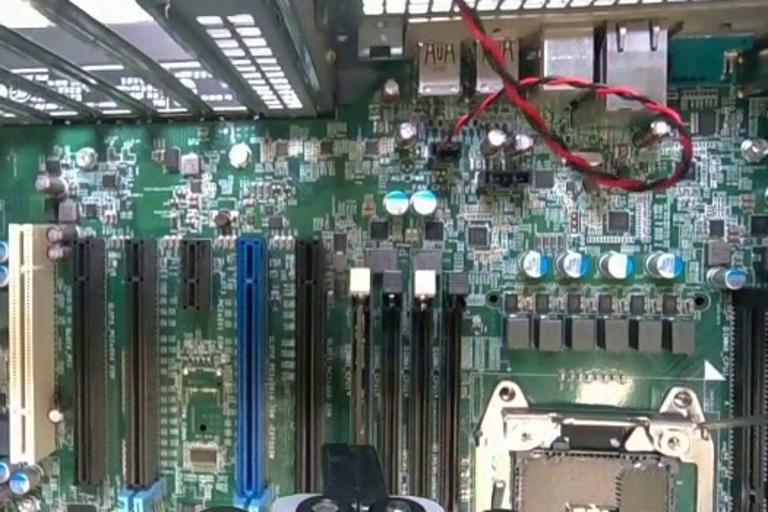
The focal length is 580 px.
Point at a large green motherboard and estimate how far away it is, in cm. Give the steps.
Location: (214, 249)
Opposite edges: (56, 336), (732, 336)
Size in the image = 732 - 56 = 676 px
Actual size ≈ 23.8 cm
Depth = focal length × actual size / size in the image = 580 × 23.8 / 676 = 20.4 cm
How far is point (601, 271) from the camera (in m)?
0.192
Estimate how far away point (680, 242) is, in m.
0.190
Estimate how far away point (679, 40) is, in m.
0.178
